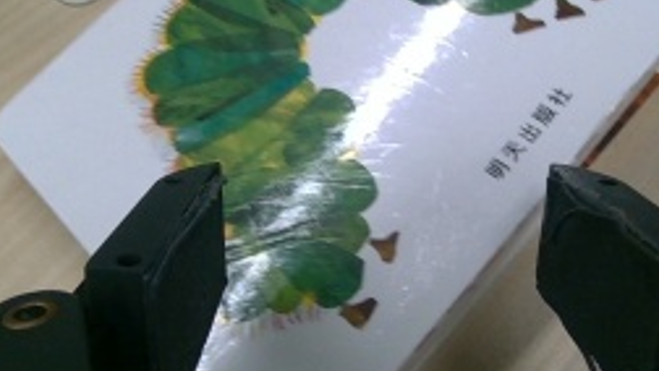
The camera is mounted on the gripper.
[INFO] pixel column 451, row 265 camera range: 99 mm
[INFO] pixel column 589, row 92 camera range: 109 mm
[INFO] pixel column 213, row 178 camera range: 94 mm
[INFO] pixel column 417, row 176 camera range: 107 mm
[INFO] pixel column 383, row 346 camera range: 96 mm
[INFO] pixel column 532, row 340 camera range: 126 mm
